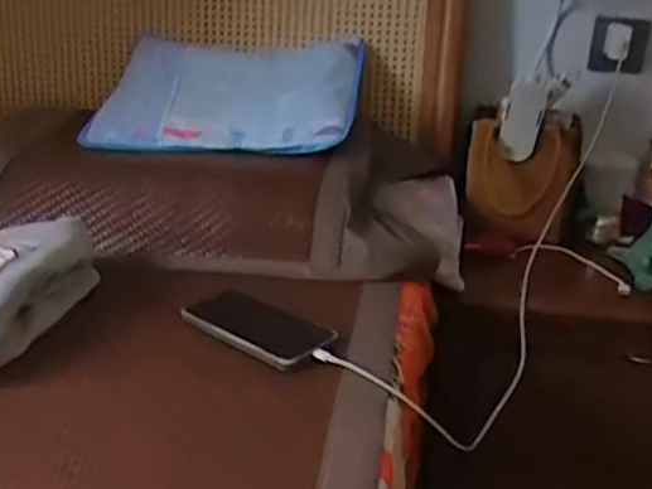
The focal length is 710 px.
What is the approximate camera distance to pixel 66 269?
2.392ft

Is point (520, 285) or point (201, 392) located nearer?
point (201, 392)

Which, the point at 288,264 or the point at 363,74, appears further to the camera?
the point at 363,74

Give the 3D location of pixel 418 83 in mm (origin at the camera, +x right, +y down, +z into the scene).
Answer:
(148, -259, 1147)

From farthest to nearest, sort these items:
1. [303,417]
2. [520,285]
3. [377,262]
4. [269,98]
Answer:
[269,98]
[520,285]
[377,262]
[303,417]

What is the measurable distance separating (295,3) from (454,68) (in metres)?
0.33

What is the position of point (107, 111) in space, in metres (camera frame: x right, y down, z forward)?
(-0.327, -0.199, 1.078)

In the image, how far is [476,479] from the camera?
113.5 centimetres

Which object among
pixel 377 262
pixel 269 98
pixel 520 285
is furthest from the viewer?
pixel 269 98

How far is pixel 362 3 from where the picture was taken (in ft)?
3.89

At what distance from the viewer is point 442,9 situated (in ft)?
3.66

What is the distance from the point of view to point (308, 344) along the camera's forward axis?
0.73 meters

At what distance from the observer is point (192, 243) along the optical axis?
2.878ft

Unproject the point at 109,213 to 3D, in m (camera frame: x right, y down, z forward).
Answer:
(-0.272, -0.039, 0.903)

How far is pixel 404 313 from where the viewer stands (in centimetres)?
78.7

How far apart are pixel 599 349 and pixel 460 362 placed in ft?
0.61

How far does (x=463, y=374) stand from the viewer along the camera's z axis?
1.01 m

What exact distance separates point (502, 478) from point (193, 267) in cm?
61.7

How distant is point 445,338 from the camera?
979 millimetres

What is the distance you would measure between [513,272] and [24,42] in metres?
1.06

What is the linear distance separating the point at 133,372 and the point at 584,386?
62.5 centimetres

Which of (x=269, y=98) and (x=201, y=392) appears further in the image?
(x=269, y=98)

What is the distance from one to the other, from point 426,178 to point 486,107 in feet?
0.46
